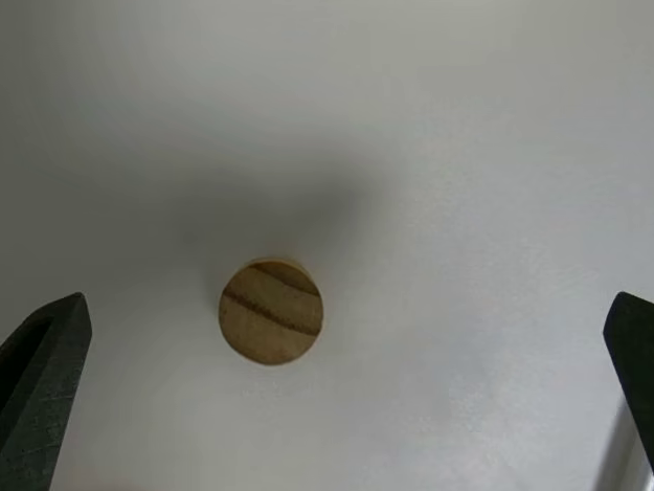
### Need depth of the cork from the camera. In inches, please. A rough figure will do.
8

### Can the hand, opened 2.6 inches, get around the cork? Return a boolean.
True

